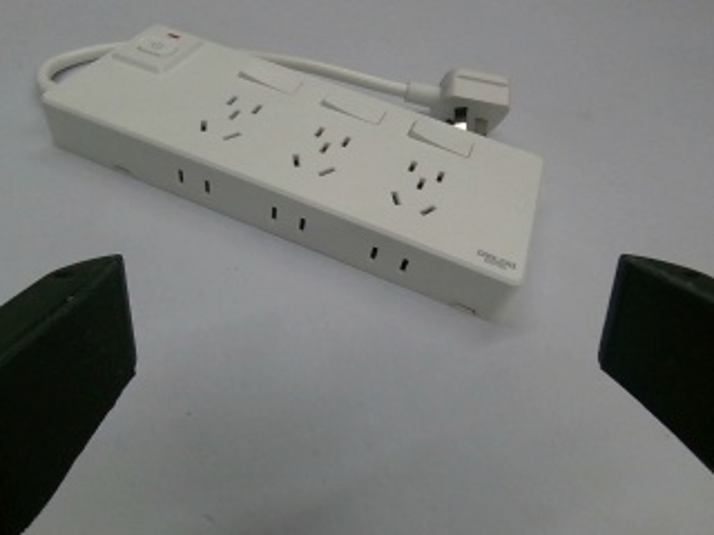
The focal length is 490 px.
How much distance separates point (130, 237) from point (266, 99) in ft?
0.289

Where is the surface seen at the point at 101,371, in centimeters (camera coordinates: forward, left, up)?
(7.7, 4.2, -1.7)

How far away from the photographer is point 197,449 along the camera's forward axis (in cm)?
14.5

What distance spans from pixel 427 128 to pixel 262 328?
0.393ft

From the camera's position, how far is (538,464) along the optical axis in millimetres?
162

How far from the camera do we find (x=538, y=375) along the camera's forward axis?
183 mm

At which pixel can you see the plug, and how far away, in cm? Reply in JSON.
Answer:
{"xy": [474, 92], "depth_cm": 24.4}

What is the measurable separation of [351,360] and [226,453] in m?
0.052

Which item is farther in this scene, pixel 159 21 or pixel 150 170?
pixel 159 21

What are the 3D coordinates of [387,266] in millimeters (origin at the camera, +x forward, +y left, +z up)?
(193, -12, 0)

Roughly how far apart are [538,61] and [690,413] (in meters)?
0.326

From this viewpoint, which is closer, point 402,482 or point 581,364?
point 402,482

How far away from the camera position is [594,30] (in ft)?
1.313

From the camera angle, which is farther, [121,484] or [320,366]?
[320,366]

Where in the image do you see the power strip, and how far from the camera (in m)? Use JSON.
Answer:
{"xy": [309, 157], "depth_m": 0.202}

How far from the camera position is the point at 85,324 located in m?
0.074

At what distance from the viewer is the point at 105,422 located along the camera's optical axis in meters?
0.144

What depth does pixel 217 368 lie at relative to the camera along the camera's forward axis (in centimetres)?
16.2

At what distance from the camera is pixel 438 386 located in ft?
0.566
